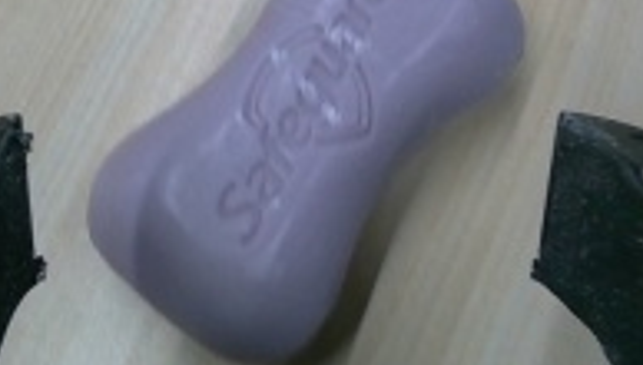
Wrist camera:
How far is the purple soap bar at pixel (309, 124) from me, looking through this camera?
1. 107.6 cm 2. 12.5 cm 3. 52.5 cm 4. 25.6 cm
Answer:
2
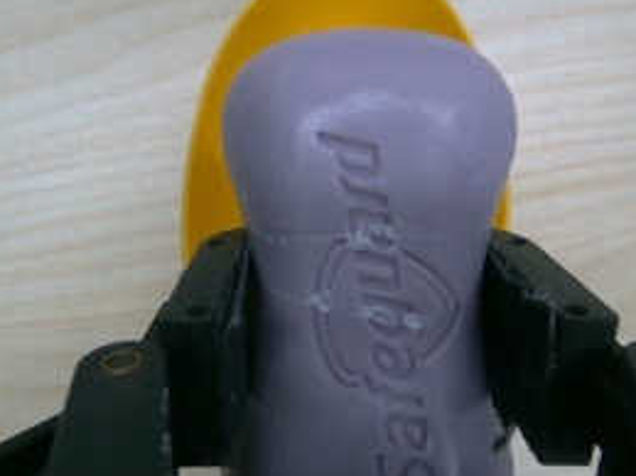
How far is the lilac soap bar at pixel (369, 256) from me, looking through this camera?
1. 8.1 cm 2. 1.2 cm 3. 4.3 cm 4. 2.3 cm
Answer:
1
